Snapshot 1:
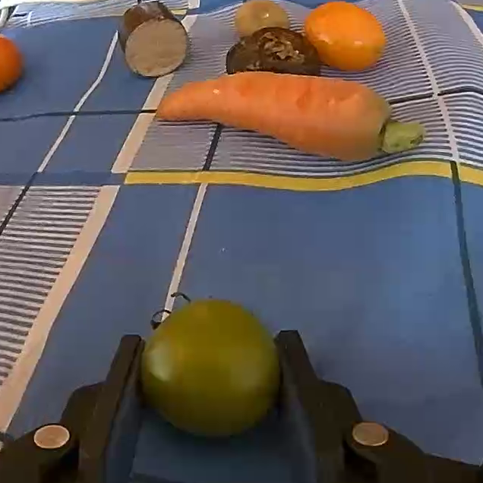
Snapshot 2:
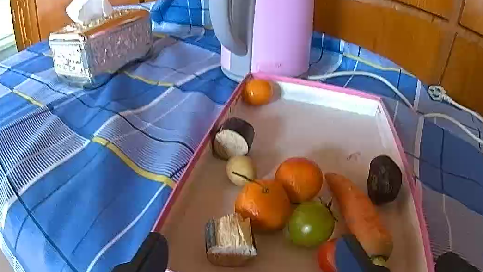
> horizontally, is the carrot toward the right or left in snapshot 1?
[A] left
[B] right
[B]
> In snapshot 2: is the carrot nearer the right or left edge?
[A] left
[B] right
[B]
